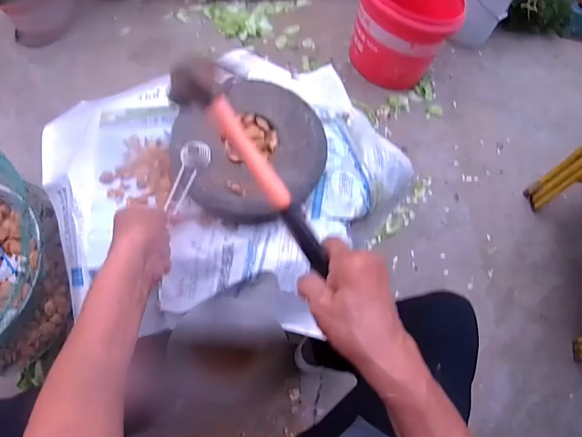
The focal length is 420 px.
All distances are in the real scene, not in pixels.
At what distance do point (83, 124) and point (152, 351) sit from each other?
18.18 inches

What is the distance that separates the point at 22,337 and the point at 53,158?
0.32 meters

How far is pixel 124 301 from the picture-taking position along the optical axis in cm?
36.3

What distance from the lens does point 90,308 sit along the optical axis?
345mm

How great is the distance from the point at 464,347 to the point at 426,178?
771 mm

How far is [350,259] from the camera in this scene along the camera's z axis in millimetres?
356

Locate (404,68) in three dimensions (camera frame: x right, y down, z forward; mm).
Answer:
(366, -454, 1207)

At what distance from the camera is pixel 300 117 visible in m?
0.58

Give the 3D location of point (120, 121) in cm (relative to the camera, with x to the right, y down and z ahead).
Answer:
(-26.1, -15.7, 60.9)

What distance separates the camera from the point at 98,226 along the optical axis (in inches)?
21.47

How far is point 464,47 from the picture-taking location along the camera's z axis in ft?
4.92

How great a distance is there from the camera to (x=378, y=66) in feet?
3.99

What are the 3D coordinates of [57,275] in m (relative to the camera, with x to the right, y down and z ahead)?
(-0.408, 0.098, 0.653)

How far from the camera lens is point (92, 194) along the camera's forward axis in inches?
22.04

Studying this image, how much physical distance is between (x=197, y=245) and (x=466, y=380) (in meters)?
0.41

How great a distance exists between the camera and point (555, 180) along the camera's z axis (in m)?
1.22
